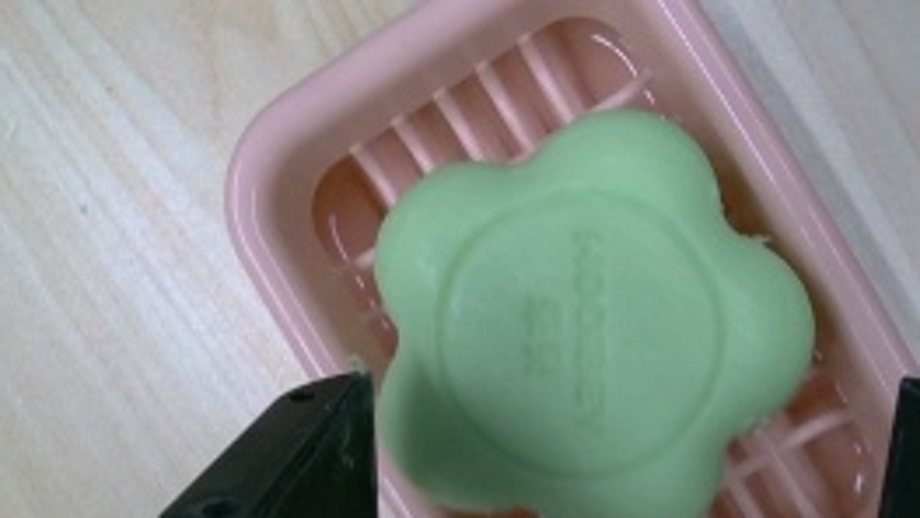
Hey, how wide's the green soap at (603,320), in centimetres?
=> 5.6
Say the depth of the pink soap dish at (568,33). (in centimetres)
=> 13.4
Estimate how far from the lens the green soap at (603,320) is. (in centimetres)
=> 10.5
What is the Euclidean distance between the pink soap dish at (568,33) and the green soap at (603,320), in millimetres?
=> 60
